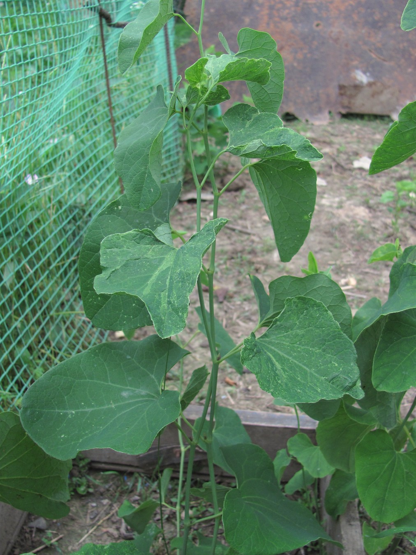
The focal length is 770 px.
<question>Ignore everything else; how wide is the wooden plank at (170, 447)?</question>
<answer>68 mm</answer>
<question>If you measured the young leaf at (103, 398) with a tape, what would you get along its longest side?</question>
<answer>121 mm</answer>
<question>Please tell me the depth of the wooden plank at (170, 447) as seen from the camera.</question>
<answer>743 mm</answer>
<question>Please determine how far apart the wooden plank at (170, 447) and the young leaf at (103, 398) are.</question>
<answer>235 mm</answer>
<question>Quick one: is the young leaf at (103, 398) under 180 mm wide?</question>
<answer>Yes</answer>
